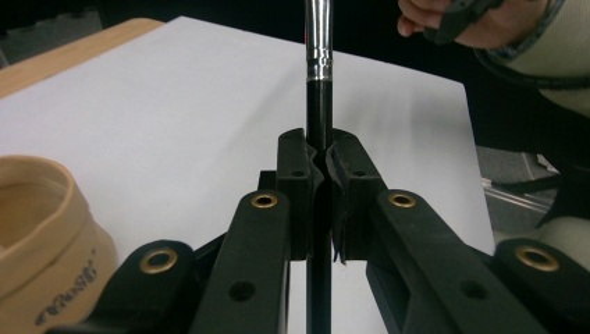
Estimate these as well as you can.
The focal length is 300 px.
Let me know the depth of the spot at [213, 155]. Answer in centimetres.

29.4 centimetres

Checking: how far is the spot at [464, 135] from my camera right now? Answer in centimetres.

37.0 centimetres

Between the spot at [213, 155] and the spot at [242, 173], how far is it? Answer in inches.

1.5 inches

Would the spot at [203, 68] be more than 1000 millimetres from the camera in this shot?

no

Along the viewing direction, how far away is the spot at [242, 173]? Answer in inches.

11.0 inches

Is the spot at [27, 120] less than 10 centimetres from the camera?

no

